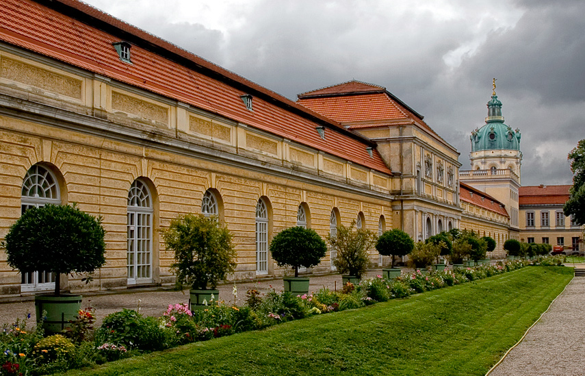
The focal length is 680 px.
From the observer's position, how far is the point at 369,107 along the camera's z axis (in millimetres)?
47190

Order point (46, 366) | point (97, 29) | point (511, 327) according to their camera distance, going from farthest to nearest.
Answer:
point (97, 29), point (511, 327), point (46, 366)

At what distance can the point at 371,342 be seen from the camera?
1273 centimetres

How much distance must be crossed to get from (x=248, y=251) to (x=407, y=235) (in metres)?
7.21

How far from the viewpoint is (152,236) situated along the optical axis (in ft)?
66.4

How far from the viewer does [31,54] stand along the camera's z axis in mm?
15807

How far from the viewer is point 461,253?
35.8 metres

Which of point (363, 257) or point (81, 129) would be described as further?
point (363, 257)

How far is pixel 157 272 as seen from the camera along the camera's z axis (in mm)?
20086

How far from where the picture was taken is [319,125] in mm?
35457

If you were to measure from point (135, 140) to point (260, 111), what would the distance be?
32.5ft

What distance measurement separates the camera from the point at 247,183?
25.5 meters

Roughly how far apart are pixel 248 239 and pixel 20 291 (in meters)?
11.1

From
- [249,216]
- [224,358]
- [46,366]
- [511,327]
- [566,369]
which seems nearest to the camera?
[46,366]

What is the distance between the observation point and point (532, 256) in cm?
6713

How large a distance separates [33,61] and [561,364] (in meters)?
13.0

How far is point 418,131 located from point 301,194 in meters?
18.3

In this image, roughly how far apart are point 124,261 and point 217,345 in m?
9.05

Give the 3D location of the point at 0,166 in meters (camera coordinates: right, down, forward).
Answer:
(-6.36, -0.46, 14.83)

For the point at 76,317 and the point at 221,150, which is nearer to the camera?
the point at 76,317

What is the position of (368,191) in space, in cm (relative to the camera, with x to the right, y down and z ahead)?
(441, 20, 3925)

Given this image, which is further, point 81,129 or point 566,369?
point 81,129

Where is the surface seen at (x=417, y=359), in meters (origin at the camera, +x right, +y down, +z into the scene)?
(2.31, 3.19, 12.57)
